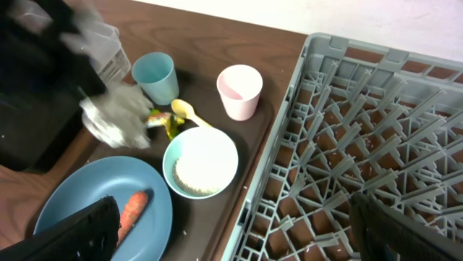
In the photo, the bowl @ [201, 151] is found to the left of the gripper.
With respect to the gripper tips, the lateral displacement of the carrot @ [137, 202] is 5.7 inches left.
Depth-wise, along the approach, the bowl @ [201, 151] lies in front of the fingers by 11.5 inches.
From the viewpoint of this photo, the carrot @ [137, 202] is 14.5 inches away.
